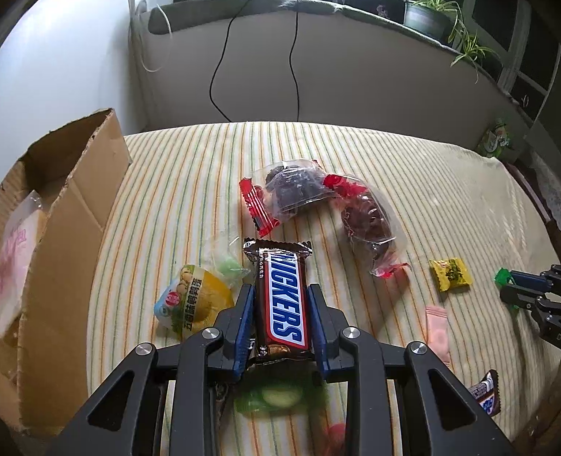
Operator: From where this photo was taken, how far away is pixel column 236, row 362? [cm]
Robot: 6.7 centimeters
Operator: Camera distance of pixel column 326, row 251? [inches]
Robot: 5.8 inches
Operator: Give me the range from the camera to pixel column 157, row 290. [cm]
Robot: 12.0 centimeters
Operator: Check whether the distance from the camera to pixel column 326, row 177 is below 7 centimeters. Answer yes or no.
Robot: No
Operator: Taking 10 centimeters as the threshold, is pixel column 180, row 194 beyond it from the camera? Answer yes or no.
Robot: Yes
